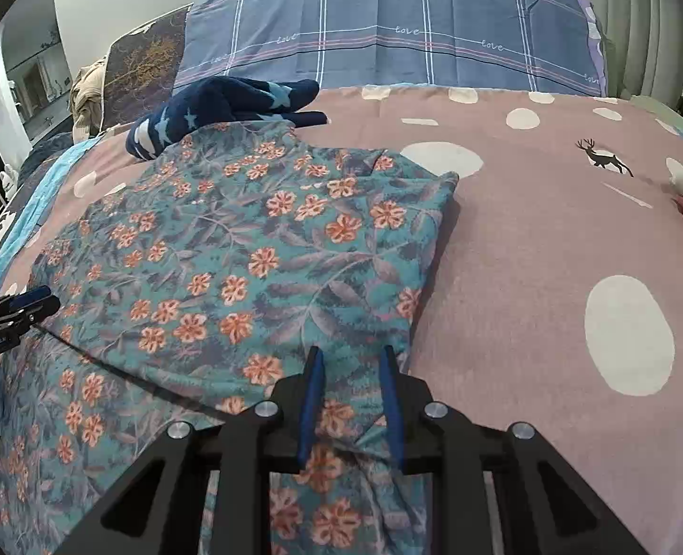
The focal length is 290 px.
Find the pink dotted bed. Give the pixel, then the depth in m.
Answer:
(540,246), 0.136 m

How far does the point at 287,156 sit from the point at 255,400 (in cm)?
20.1

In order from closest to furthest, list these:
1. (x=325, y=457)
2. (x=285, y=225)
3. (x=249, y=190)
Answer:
(x=325, y=457)
(x=285, y=225)
(x=249, y=190)

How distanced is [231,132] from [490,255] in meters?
0.274

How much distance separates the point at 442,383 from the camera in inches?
4.05

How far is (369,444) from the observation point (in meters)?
0.092

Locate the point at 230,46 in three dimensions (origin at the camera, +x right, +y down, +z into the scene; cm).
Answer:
(-37.3, -76.9, 69.1)

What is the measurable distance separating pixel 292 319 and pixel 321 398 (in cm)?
4.0

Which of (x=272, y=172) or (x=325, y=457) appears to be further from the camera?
(x=272, y=172)

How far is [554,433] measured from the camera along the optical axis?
0.080 m

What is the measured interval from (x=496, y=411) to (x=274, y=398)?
0.082m

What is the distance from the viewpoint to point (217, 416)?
10.9 cm

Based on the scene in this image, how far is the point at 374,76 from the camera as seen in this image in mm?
637

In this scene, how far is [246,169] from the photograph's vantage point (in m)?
0.242

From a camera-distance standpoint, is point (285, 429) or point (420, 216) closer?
point (285, 429)

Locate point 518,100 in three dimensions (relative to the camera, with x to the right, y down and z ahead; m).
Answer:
(0.378, -0.386, 0.457)

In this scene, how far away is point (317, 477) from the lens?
0.089m

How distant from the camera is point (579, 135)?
1.077 ft
